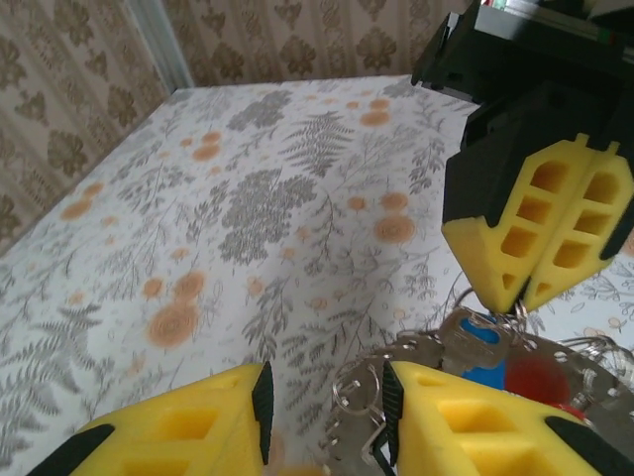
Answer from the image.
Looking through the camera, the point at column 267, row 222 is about 41.1 cm away.
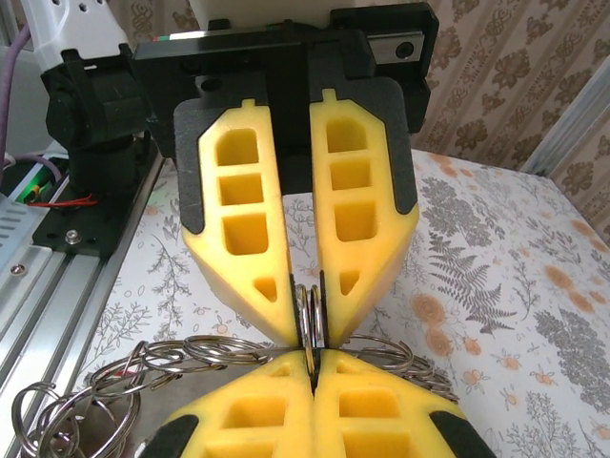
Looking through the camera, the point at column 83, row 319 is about 30.8 cm away.
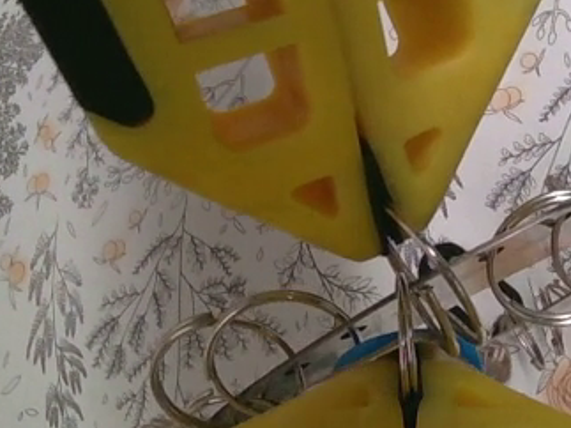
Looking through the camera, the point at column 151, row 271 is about 34.2 cm away.
